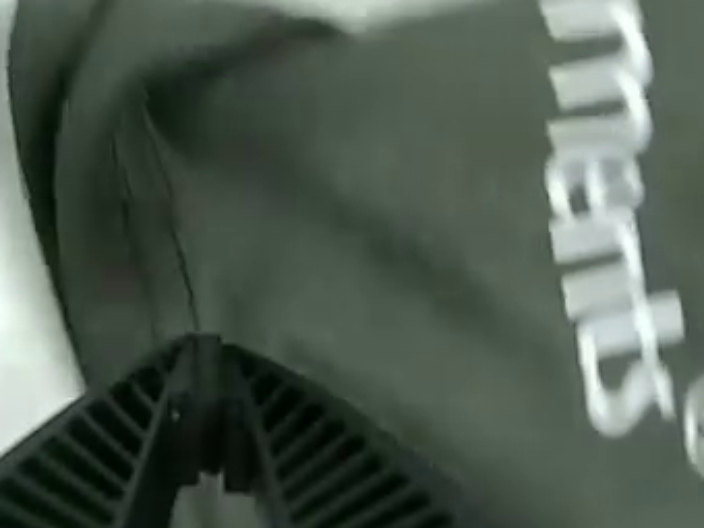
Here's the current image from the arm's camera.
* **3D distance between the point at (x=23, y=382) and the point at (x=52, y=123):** 2 in.
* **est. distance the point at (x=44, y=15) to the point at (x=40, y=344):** 2 in.
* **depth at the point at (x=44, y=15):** 5 in.
